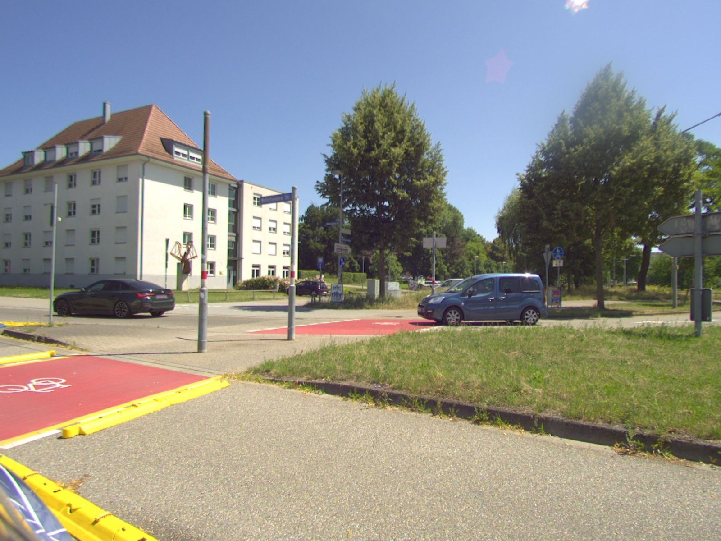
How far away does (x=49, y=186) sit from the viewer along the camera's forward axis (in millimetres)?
47049

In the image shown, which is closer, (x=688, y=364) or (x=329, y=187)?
(x=688, y=364)

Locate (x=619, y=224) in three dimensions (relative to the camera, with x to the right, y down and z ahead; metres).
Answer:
(12.04, -2.07, 20.44)

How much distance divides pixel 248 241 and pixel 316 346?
43.7m

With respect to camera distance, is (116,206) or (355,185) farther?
(116,206)

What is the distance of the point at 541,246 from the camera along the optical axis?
24142mm

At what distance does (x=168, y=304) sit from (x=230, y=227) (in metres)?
34.6

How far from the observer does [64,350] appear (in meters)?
9.44

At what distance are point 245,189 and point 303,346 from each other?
4441 cm

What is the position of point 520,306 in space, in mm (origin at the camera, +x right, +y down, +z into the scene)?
(5344, 1170, 14804)

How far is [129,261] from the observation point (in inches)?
1603

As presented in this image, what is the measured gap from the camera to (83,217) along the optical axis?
145 ft

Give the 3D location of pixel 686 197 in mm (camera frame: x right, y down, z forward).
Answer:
(15079, -3268, 20247)

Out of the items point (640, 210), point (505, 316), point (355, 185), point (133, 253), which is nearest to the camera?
point (505, 316)

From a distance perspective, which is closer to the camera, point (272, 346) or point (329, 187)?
point (272, 346)

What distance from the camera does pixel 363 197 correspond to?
79.5ft

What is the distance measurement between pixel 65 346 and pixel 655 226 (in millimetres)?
24888

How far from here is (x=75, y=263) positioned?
147ft

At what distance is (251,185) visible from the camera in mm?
52287

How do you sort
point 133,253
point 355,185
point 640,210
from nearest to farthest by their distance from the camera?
point 640,210, point 355,185, point 133,253

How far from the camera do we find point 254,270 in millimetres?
52709

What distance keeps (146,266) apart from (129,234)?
3.28 m

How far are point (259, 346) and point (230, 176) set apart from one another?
42376 mm
